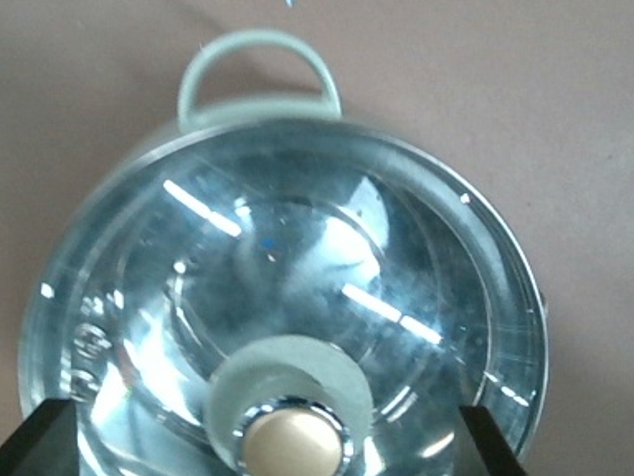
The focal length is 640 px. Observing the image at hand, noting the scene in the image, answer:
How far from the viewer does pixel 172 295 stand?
1.118ft

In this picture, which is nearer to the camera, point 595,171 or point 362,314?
point 362,314

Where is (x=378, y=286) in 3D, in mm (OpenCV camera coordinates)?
(37, 28, 384)

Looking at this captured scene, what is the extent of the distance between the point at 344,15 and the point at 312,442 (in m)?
0.258

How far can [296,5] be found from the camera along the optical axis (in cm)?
38.3

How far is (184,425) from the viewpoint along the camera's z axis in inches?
13.59

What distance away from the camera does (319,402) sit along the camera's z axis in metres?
0.248

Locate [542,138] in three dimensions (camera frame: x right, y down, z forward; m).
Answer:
(0.148, -0.066, 0.418)

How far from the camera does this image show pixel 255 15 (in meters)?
0.383

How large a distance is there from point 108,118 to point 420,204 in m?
0.206

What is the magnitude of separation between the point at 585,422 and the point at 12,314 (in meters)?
0.407

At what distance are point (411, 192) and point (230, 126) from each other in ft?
0.293

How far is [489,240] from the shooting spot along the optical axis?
0.967ft

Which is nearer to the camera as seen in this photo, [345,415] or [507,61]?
[345,415]

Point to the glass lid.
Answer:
(269,290)

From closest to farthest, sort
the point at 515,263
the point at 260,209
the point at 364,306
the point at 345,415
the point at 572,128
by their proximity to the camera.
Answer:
the point at 345,415 < the point at 515,263 < the point at 260,209 < the point at 364,306 < the point at 572,128

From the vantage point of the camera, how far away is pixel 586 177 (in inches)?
16.85

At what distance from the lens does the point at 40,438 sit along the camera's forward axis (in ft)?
0.430
